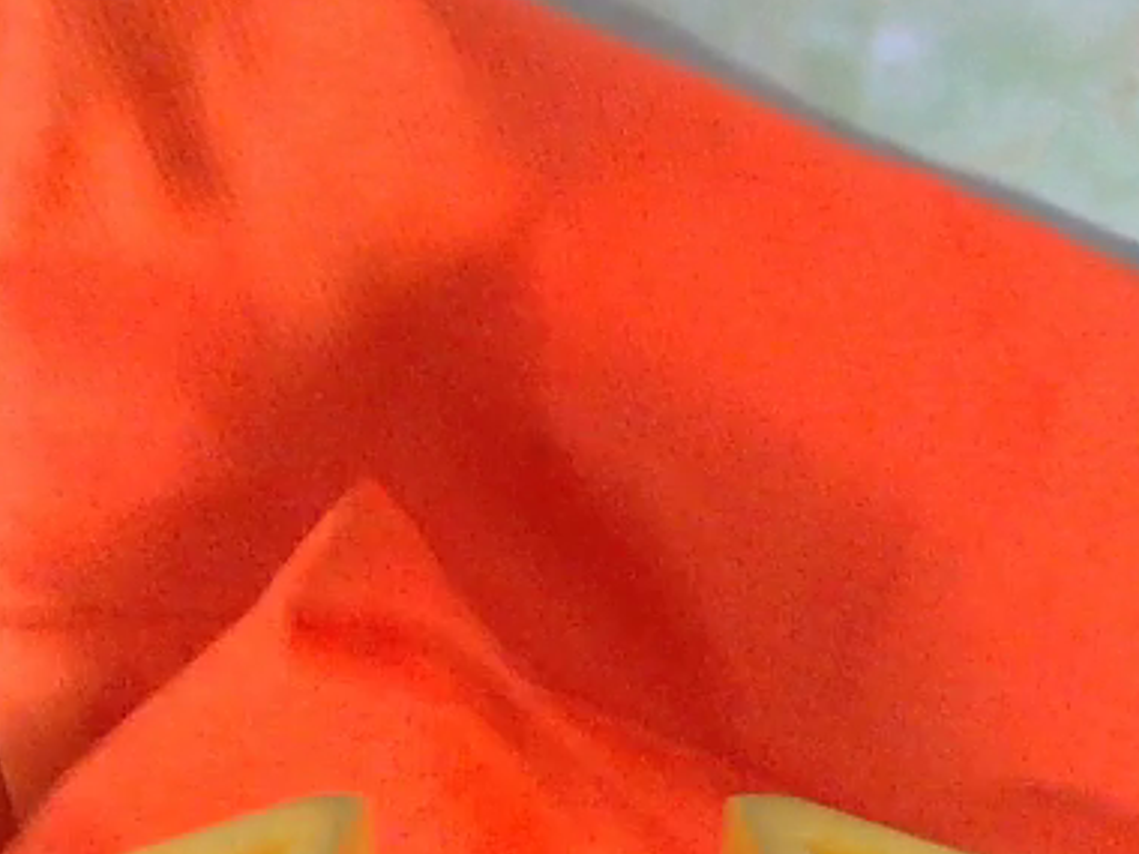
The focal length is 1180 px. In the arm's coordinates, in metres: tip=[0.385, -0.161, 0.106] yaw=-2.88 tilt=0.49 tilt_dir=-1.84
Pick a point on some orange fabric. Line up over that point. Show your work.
Orange fabric: at (813, 480)
Spot straight below the gripper: (411, 574)
Offset right in the image ≈ 0.068 m
Offset up in the image ≈ 0.010 m
Image right, in the arm's axes = (cos(yaw), sin(yaw)) = (cos(-2.88), sin(-2.88)) = (-0.966, -0.259)
Image up, in the arm's axes = (-sin(yaw), cos(yaw)) = (0.259, -0.966)
Move = offset right × image right + offset up × image up = 0.068 × (-0.966, -0.259) + 0.010 × (0.259, -0.966) = (-0.063, -0.027) m
Goal = tip + move = (0.385, -0.161) + (-0.063, -0.027) = (0.322, -0.188) m
Length of the move = √((-0.063)² + (-0.027)²) = 0.069 m
Lined up already (within 0.02 m)? 0.069 ≥ 0.02, so no
